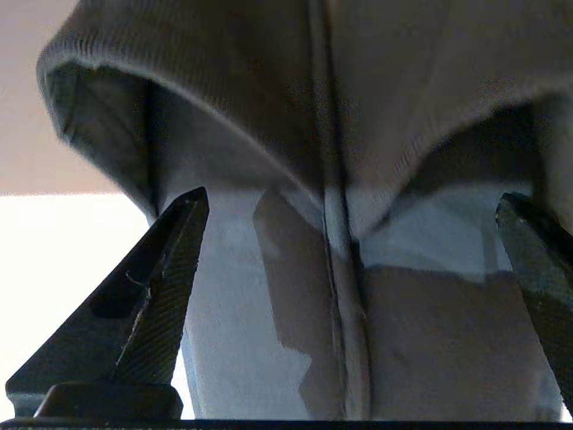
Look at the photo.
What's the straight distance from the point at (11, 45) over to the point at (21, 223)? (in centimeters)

roughly 9.7 cm

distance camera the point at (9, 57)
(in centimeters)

Close to 22.4 cm.

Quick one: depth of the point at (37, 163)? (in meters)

I'd estimate 0.214 m.

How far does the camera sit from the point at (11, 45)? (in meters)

About 0.223 m from the camera.

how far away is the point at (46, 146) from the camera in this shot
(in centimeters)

It's roughly 21.2 cm from the lens.

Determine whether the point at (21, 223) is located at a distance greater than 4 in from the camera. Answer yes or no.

Yes

